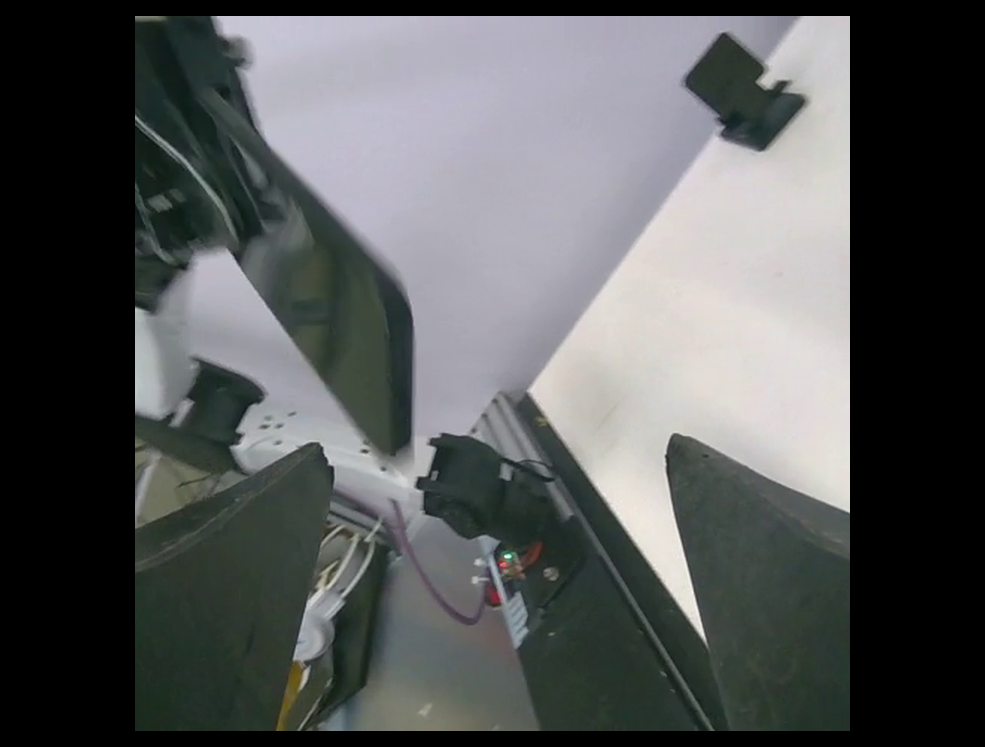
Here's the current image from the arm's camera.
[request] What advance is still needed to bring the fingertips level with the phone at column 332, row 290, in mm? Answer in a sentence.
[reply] The phone at column 332, row 290 is 49 mm ahead.
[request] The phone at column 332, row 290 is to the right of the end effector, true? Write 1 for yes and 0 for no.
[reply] 0
